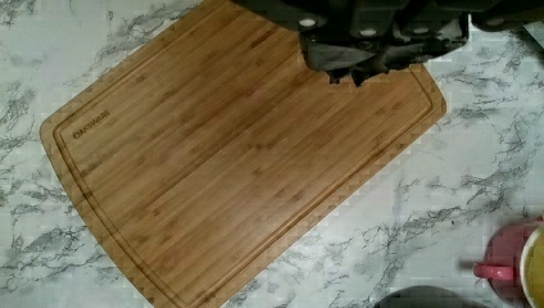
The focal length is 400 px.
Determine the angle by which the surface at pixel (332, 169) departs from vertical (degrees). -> 88
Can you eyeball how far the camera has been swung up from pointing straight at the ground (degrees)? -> 10
